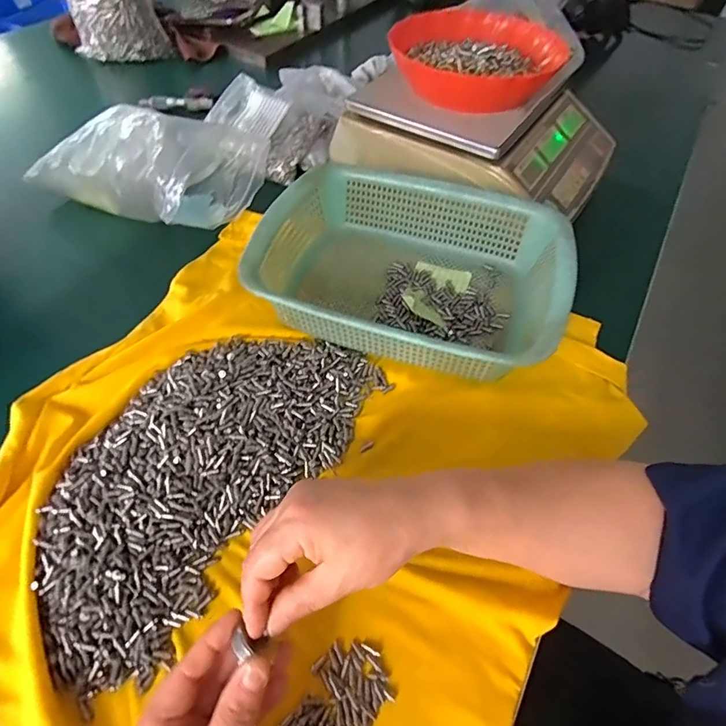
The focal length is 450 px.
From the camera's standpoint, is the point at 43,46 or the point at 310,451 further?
the point at 43,46

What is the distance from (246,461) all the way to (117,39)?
2.841 ft

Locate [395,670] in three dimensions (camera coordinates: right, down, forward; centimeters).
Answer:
(2.1, 20.5, 30.1)

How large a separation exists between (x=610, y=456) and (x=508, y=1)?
986 millimetres

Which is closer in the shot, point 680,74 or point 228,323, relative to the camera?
point 228,323

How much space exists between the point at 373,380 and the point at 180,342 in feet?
0.64

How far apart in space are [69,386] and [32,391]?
0.088ft

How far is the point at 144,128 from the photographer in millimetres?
492

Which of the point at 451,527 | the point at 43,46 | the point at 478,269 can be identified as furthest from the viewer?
the point at 43,46

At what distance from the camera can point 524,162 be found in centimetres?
53.8

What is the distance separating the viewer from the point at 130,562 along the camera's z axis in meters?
0.32

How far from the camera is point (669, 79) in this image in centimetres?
110.8

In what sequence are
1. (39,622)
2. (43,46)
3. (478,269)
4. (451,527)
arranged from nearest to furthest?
(451,527)
(39,622)
(478,269)
(43,46)

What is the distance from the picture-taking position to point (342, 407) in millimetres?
415

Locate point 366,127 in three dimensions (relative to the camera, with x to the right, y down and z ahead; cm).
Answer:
(0.5, -29.6, 56.6)

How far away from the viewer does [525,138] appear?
0.55m

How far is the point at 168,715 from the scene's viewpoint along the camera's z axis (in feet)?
0.76

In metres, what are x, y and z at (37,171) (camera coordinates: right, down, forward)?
(-0.407, -0.239, 0.564)

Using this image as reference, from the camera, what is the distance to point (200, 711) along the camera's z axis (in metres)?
0.25

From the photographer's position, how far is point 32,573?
311 millimetres

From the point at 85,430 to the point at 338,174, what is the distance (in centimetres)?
36.8

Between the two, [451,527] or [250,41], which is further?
[250,41]

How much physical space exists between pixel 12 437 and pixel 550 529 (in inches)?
16.29
